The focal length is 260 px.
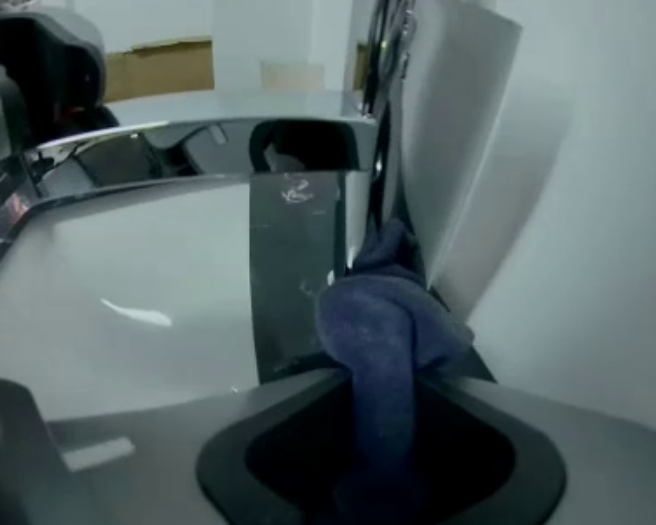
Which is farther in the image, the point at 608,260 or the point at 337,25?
the point at 337,25

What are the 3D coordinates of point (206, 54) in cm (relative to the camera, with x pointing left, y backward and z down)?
(35.1, -58.0, -53.9)

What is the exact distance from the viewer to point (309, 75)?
0.289 metres

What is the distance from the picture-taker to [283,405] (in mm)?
75

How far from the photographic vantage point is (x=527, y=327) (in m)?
0.102

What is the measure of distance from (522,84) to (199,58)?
2.662 ft

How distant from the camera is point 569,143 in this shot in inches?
2.80

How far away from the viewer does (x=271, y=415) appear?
0.069 meters

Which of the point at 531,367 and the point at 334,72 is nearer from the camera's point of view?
the point at 531,367

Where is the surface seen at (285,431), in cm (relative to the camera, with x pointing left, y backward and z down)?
(1.3, -6.8, 4.7)

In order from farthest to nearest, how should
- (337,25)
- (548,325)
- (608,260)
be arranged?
(337,25) > (548,325) > (608,260)

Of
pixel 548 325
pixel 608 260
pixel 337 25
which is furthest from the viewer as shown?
pixel 337 25

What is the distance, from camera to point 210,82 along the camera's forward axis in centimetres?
63.3

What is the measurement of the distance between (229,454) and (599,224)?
13.5cm

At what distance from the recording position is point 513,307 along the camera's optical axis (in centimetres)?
10.9

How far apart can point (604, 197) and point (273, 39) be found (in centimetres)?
56.7

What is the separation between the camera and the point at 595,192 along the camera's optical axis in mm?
65

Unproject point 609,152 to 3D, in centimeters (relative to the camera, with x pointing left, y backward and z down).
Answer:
(-9.9, -5.6, -3.9)

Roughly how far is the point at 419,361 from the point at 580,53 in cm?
14.3

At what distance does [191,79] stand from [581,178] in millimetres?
867

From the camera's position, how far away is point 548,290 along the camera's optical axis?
0.296ft

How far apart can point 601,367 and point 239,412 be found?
12.9cm

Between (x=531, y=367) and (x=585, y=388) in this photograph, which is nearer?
(x=585, y=388)
